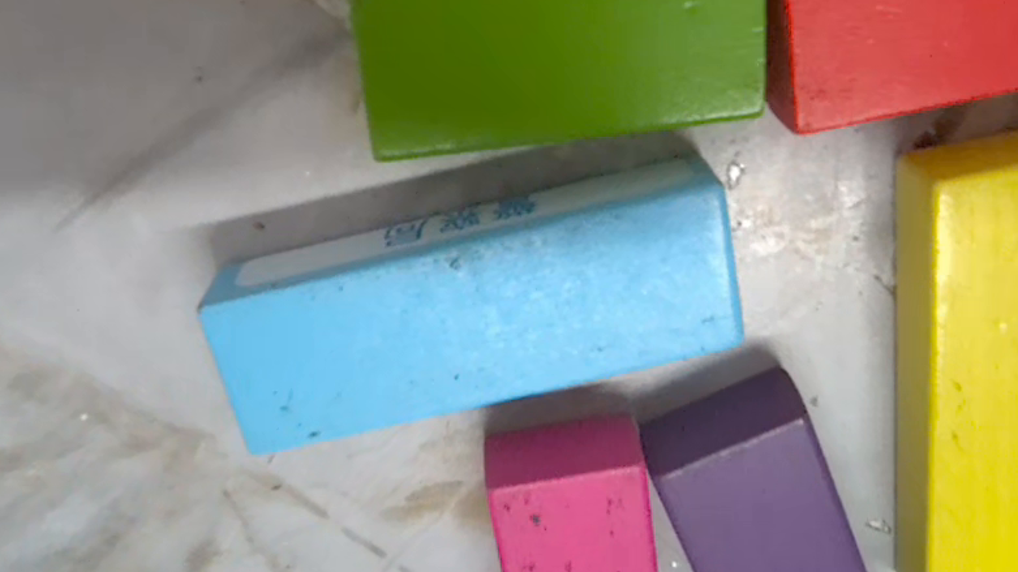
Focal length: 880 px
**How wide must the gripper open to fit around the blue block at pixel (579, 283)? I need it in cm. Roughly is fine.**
3

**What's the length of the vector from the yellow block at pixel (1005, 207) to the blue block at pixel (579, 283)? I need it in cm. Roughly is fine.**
7

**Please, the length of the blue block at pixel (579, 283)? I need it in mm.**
85

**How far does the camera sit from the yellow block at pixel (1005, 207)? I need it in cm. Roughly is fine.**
14

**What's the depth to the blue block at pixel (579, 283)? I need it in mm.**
142

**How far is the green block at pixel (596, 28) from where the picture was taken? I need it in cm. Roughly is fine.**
13

